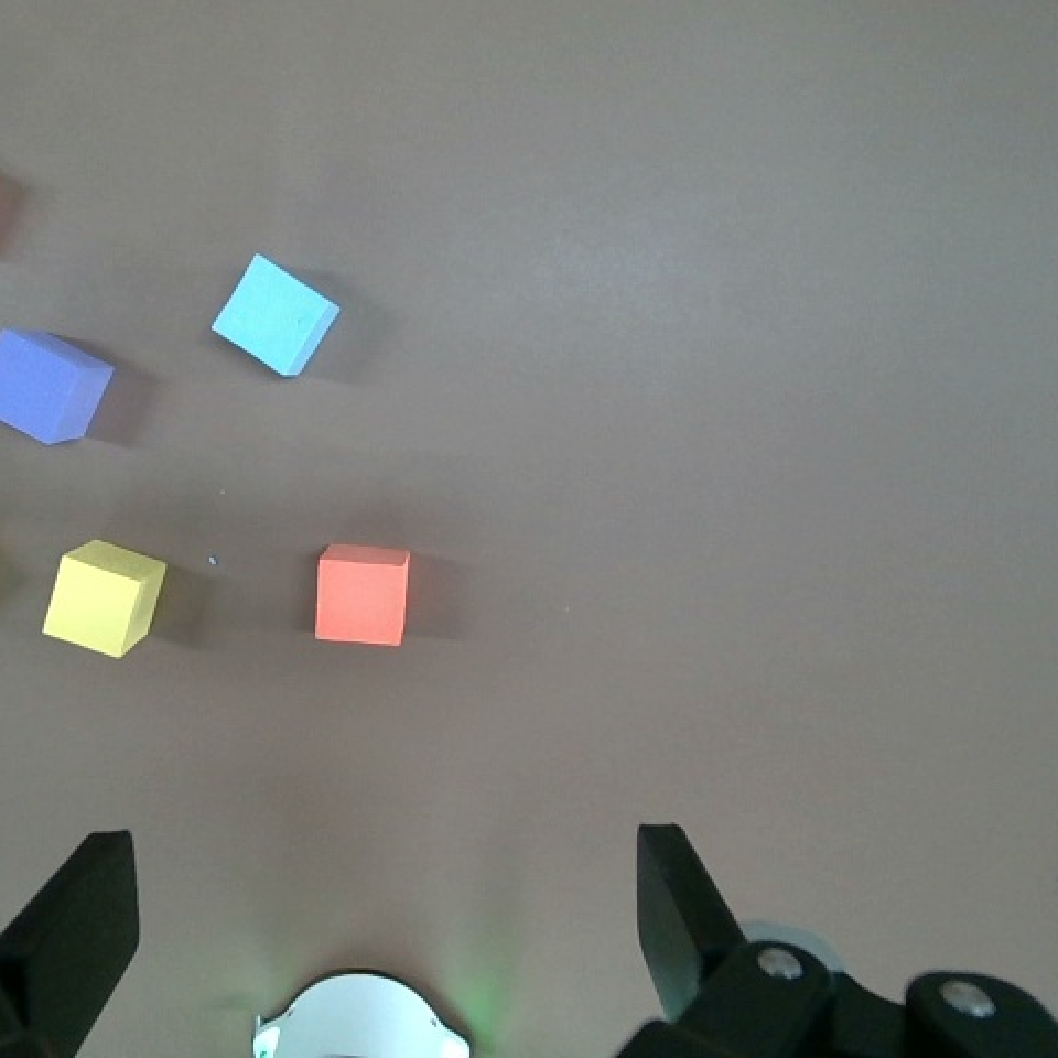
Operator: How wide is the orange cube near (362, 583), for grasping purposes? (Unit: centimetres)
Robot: The orange cube near (362, 583): about 6.4 cm.
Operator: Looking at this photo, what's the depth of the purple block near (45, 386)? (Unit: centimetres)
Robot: The camera is 59.1 cm from the purple block near (45, 386).
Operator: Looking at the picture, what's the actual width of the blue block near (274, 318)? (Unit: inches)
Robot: Best guess: 2.6 in.
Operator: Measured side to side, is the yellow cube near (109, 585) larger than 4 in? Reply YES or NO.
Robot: NO
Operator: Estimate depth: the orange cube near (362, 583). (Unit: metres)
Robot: Estimated at 0.615 m.
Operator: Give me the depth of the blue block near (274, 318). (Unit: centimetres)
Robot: Depth: 57.8 cm.
